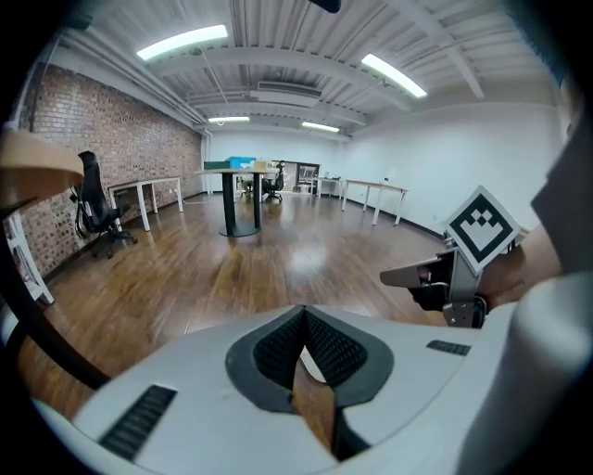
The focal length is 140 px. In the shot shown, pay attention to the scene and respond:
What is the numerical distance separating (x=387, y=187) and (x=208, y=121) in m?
6.077

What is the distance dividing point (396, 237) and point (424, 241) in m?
0.571

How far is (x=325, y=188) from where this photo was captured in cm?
652.2

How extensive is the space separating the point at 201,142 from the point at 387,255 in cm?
727.5

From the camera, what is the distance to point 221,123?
4.027 meters

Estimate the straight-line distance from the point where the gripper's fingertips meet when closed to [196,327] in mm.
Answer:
831

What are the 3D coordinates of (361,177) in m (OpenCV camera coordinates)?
(2.244, -2.043, 4.639)

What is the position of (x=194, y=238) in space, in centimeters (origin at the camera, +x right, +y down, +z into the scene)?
(-128.4, 5.5, 149.0)

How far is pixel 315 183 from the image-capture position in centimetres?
646.7

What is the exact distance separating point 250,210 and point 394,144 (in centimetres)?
417.9

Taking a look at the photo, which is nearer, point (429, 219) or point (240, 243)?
point (240, 243)

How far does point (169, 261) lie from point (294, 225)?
165.2 centimetres

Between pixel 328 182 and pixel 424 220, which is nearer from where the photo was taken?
pixel 424 220

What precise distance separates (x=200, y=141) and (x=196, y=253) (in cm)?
606.7

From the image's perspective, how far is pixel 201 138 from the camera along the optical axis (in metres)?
4.541

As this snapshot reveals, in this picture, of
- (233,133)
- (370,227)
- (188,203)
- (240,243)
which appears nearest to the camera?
(240,243)

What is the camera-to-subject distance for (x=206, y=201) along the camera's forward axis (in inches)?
146.07

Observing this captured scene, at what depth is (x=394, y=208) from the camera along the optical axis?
3.392m

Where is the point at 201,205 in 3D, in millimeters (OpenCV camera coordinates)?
(-2584, -765, 3259)

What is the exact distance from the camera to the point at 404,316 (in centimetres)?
69.5

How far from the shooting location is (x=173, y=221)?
202.8 cm

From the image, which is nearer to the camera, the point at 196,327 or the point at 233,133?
the point at 196,327

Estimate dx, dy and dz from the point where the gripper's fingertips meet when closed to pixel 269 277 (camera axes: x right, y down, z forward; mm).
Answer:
(-233, 271, 905)

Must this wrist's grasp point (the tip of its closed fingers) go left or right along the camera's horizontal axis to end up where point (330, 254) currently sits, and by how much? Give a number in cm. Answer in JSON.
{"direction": "right", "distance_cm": 30.7}

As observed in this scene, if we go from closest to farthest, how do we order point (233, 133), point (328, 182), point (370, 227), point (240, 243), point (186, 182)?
point (240, 243)
point (370, 227)
point (186, 182)
point (233, 133)
point (328, 182)

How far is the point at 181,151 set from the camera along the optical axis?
10.896 feet

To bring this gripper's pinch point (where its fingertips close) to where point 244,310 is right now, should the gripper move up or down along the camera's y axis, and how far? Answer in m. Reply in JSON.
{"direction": "down", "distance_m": 0.385}
